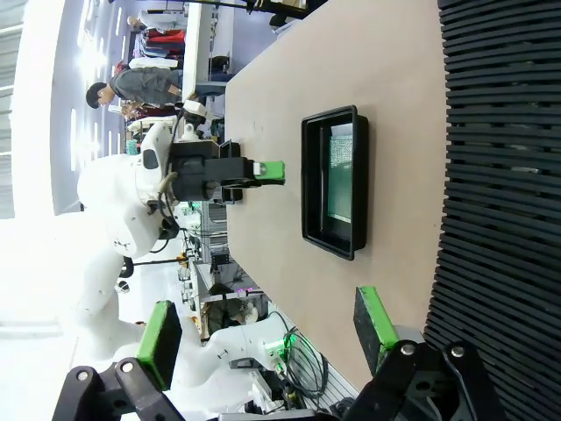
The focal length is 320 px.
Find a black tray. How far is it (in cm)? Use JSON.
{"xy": [336, 133], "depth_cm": 44.6}
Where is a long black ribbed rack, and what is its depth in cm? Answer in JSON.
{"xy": [495, 300], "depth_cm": 20.9}
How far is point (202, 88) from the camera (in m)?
1.97
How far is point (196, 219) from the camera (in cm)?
258.3
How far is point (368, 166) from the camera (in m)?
0.39
